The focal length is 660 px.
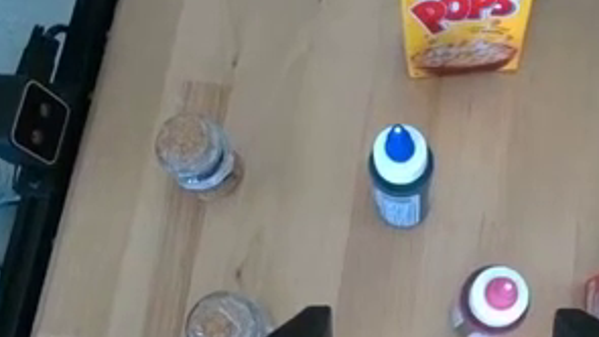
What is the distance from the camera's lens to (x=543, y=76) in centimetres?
42.6

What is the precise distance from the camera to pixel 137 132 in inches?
18.25

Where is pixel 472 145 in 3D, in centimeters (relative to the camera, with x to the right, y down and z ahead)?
(11.3, -1.5, 42.0)

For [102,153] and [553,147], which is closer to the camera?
[553,147]

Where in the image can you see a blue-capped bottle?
(398, 169)

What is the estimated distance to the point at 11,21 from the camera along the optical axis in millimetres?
1558

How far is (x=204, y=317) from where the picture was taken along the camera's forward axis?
355 mm

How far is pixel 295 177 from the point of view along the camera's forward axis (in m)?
0.433

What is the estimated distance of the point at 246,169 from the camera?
0.441 m

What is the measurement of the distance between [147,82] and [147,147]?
0.157ft

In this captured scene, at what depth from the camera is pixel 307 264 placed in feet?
1.355

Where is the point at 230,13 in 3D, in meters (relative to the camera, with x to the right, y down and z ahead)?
(-0.046, -0.107, 0.481)

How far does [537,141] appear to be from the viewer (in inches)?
16.26

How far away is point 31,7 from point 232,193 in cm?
129.8

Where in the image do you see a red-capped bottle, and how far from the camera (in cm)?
[496,303], 29.2 cm

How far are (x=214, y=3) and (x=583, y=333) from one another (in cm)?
43.4

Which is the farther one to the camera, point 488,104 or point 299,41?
point 299,41

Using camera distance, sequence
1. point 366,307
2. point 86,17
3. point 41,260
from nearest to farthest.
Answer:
point 366,307 < point 41,260 < point 86,17

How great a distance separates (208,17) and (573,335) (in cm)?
42.7
